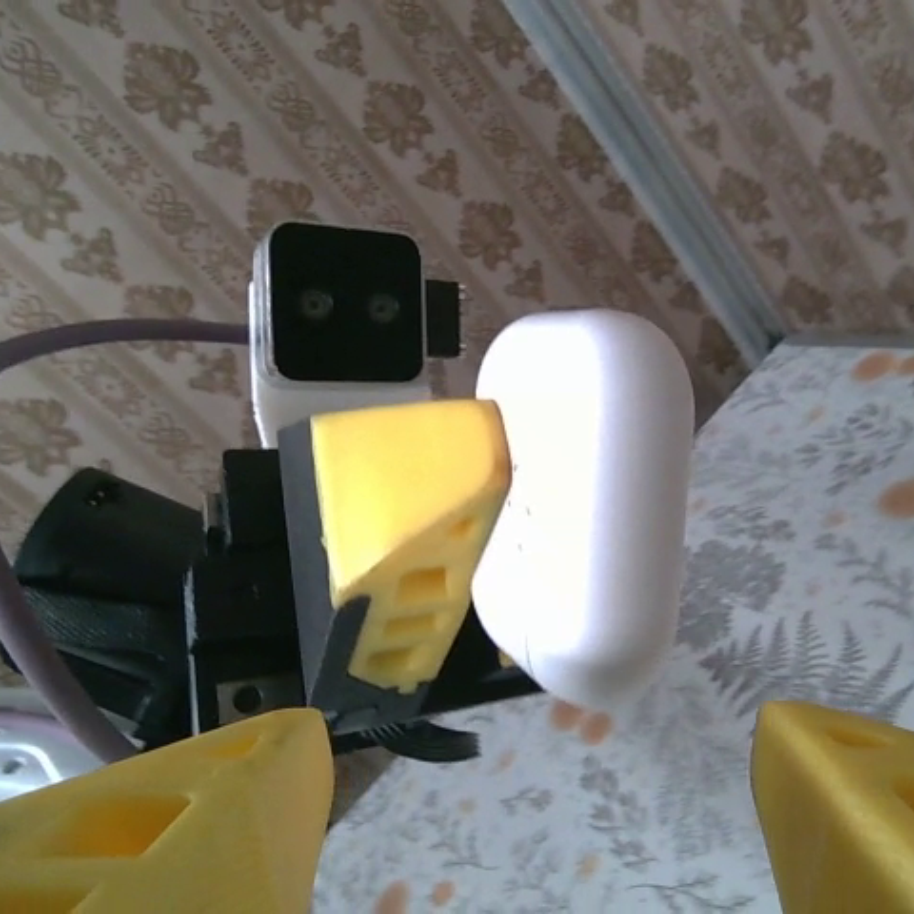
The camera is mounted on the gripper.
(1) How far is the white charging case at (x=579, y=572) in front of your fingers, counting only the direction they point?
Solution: Around 1.8 centimetres
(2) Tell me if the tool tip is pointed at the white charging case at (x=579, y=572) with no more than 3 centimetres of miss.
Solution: Yes
